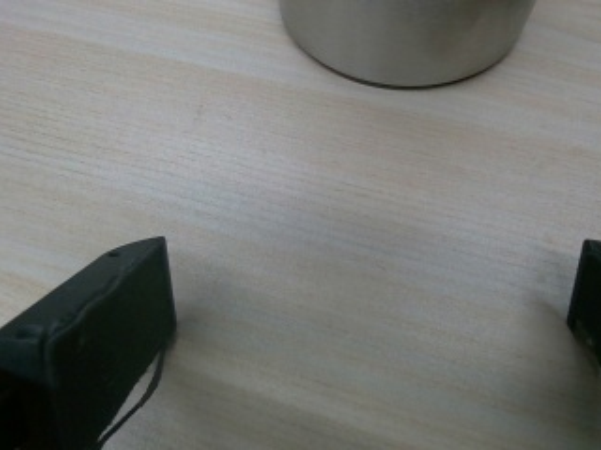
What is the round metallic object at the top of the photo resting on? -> It is resting on a pale surface with a wood-grain pattern.
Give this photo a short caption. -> Gripper above a wood-grain table
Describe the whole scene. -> A pale wood-grain surface fills most of the view, with the lower part of a round, silvery metallic object standing on it at the top. Two dark gripper fingers reach in from the lower left and the right edge, with nothing held between them. A thin dark cord or strand hangs beside the left finger.
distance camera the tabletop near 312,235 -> approx. 10.8 cm
